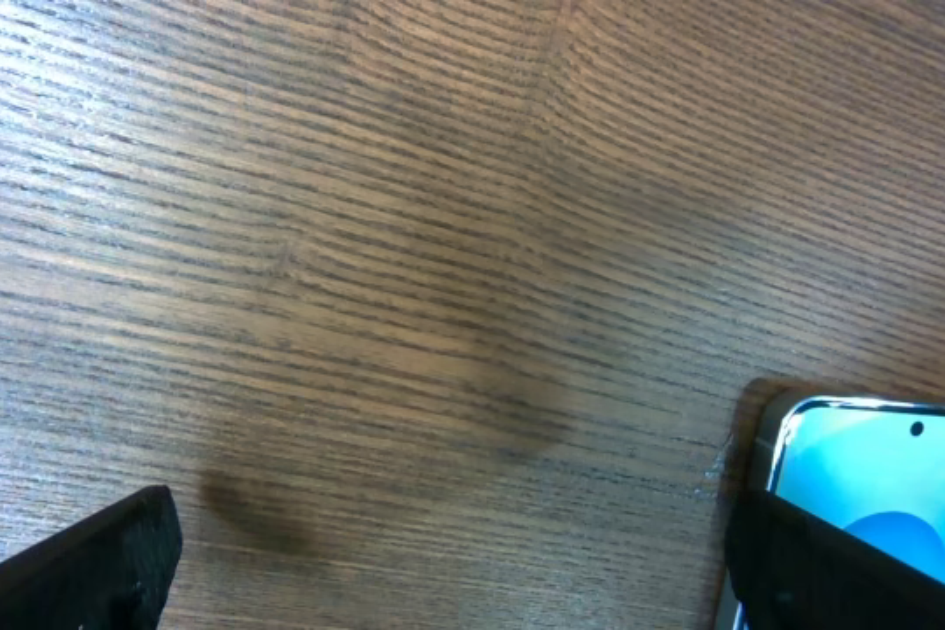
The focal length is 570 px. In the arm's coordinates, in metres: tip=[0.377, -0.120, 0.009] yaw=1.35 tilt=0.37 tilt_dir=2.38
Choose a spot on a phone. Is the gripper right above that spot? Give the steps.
Phone: at (900, 469)
Where the gripper would land: (433, 467)
Gap right in the image ≈ 0.108 m
Gap up in the image ≈ -0.005 m
Image right, in the arm's axes = (cos(yaw), sin(yaw)) = (cos(1.35), sin(1.35)) = (0.219, 0.976)
Image up, in the arm's axes = (-sin(yaw), cos(yaw)) = (-0.976, 0.219)
Move = gap right × image right + gap up × image up = 0.108 × (0.219, 0.976) + (-0.005) × (-0.976, 0.219) = (0.029, 0.104) m
Goal = tip + move = (0.377, -0.120) + (0.029, 0.104) = (0.406, -0.016) m
Distance to move = √(0.029² + 0.104²) = 0.108 m
Lined up (within 0.02 m)? 0.108 ≥ 0.02, so no
